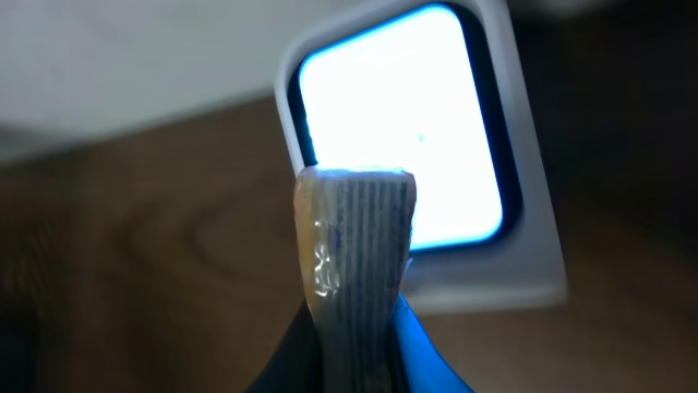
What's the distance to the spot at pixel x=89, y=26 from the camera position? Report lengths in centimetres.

~19.4 cm

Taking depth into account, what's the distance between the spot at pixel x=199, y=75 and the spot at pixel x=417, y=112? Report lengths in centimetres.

~18.7 cm

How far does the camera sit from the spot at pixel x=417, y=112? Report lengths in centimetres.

~11.9 cm

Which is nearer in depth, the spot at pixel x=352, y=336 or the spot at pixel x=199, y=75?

The spot at pixel x=352, y=336

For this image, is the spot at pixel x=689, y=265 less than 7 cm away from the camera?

No

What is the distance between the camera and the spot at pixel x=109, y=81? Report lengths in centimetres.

~25.5 cm

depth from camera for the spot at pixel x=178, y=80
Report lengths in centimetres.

~25.3 cm

